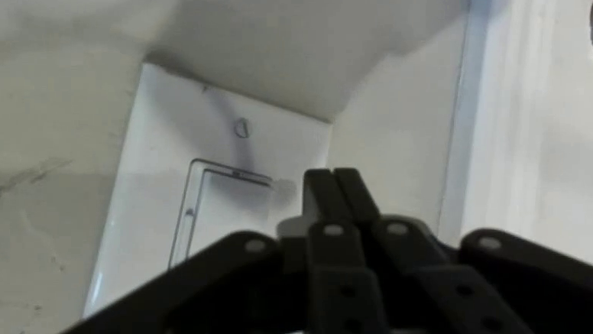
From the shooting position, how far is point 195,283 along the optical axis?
10.6 centimetres

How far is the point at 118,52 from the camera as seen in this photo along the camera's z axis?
183 millimetres

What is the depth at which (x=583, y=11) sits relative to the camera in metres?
0.34

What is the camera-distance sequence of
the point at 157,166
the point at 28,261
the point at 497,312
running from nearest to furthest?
the point at 497,312
the point at 28,261
the point at 157,166

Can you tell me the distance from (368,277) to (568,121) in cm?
26.5

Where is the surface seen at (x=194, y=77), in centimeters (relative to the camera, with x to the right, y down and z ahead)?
(-3.7, -3.2, 19.8)

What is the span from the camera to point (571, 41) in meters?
0.33

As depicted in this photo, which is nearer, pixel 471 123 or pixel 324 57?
pixel 324 57

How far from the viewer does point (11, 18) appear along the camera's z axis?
0.17m

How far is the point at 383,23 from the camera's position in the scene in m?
0.25

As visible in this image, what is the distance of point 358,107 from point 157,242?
0.339ft

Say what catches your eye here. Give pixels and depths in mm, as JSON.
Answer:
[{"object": "paddle", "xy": [230, 209], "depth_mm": 200}]

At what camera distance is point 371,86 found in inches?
9.59

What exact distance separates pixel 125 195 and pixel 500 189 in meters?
0.18

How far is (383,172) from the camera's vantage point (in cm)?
24.6

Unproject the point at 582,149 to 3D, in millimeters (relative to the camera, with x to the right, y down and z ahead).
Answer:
(159, -10, 335)

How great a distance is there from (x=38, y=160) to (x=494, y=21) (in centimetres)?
21.5

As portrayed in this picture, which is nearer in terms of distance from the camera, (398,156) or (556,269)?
(556,269)
